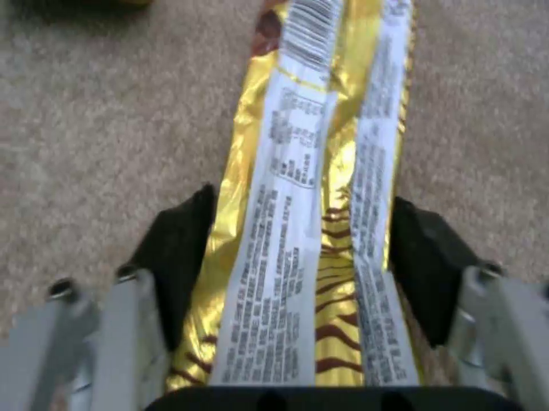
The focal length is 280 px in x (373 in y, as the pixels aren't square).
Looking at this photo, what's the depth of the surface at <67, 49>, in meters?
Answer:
0.154 m
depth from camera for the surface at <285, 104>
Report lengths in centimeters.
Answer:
13.9 cm
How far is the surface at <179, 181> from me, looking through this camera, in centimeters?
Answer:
12.7 cm
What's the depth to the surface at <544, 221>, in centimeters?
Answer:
14.1 cm
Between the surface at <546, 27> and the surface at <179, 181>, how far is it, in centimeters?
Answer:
29.8 cm
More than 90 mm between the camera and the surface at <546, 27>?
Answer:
Yes
